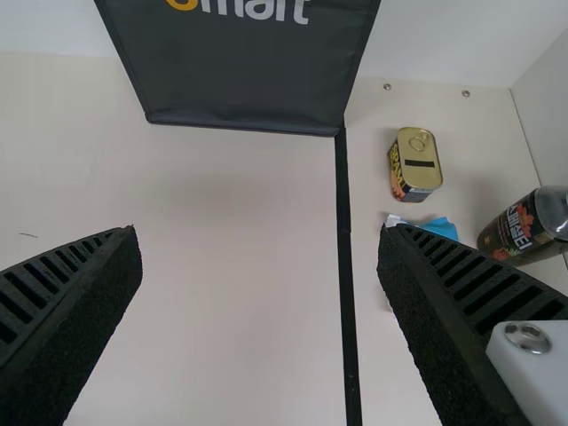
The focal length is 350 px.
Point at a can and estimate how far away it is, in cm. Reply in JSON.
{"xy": [413, 154], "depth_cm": 48.2}
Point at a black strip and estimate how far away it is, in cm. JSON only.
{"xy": [342, 177], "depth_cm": 50.9}
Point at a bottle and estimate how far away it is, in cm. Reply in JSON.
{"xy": [529, 232], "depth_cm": 38.8}
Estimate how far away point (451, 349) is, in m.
0.068
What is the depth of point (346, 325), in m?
0.422
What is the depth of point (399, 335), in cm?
42.2
